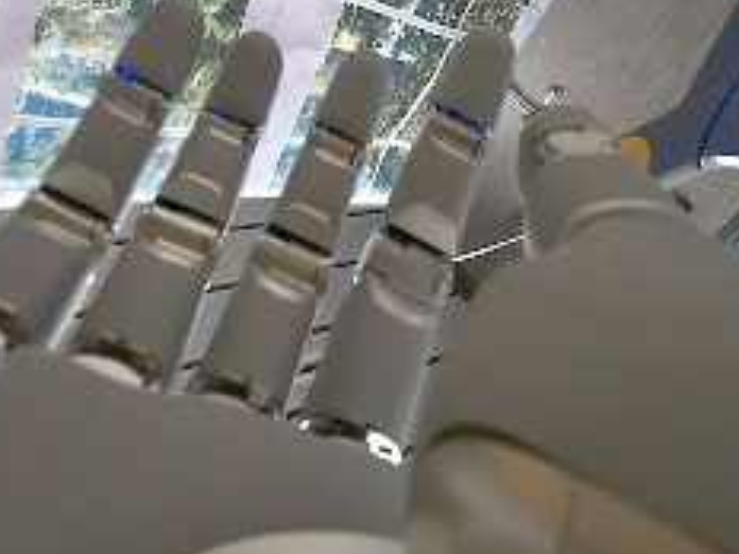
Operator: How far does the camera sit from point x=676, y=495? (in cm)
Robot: About 5.2 cm.
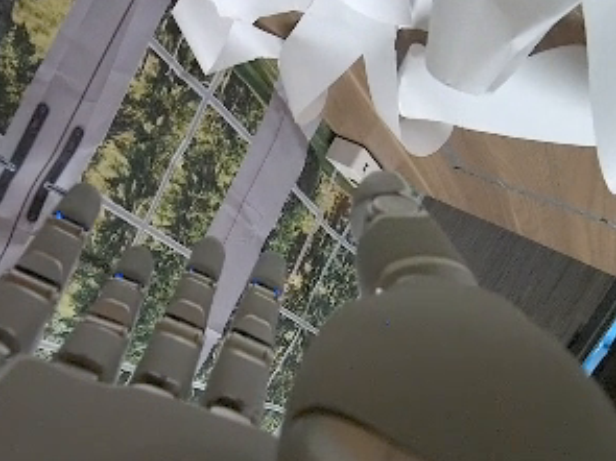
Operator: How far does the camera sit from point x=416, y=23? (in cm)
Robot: About 46.0 cm.
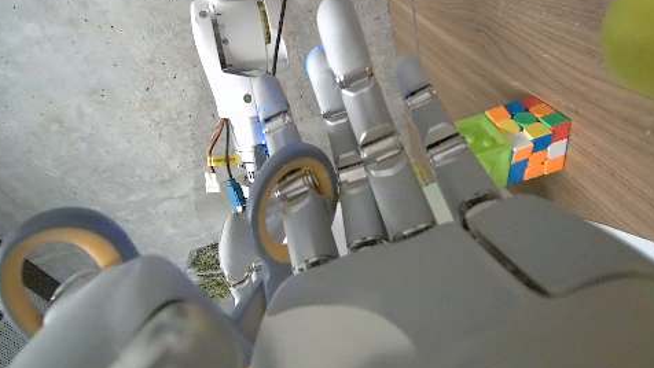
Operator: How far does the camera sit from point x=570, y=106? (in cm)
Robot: About 27.8 cm.
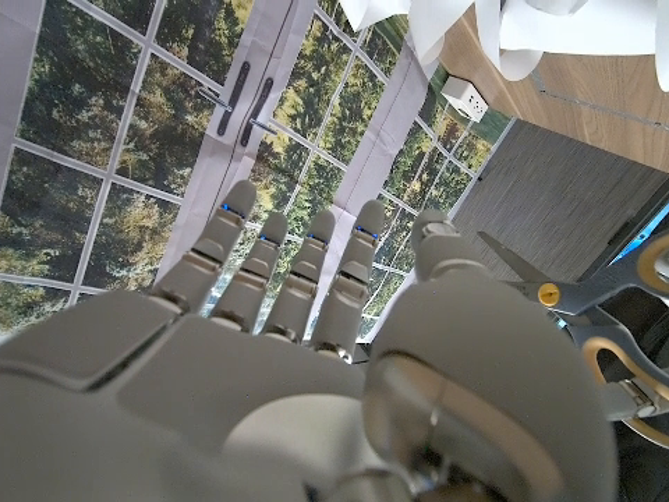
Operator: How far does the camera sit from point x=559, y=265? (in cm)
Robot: About 180.6 cm.
